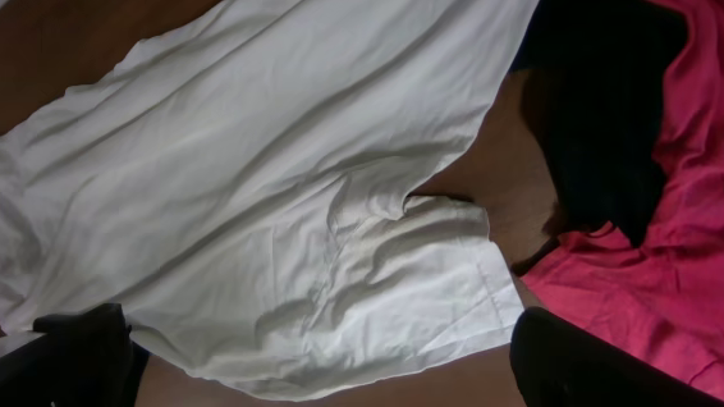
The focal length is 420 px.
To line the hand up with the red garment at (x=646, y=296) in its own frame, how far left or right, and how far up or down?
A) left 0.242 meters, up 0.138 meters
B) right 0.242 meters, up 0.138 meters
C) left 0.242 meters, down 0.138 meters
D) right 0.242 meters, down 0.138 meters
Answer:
D
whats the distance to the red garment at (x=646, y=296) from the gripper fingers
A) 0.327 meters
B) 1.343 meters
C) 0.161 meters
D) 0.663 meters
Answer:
A
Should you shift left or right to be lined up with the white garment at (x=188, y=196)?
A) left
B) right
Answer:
A
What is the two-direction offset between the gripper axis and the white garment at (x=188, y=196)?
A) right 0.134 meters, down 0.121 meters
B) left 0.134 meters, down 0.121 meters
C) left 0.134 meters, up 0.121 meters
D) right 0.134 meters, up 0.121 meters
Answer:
B
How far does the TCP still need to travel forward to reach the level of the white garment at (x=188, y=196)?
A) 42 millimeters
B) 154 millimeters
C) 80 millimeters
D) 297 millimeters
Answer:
D
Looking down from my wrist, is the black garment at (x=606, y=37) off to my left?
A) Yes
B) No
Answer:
B
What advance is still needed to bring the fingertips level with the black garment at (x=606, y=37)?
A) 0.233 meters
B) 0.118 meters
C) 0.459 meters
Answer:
A
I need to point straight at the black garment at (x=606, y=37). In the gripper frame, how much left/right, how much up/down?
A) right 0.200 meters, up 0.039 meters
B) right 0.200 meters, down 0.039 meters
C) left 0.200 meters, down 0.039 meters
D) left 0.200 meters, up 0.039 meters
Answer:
A
